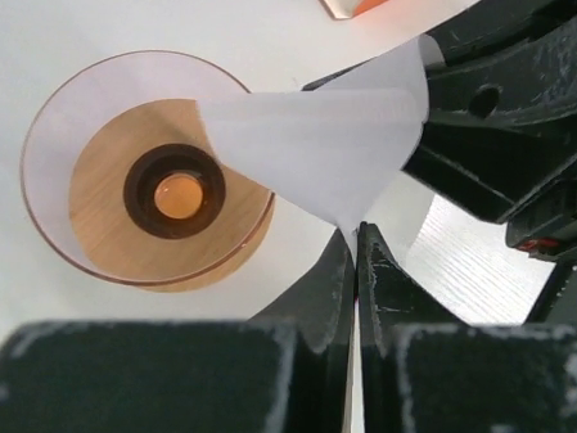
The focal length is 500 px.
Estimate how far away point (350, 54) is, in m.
0.50
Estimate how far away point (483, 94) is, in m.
0.12
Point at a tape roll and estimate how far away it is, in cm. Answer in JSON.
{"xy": [130, 194], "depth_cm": 29.8}
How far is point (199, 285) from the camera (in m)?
0.30
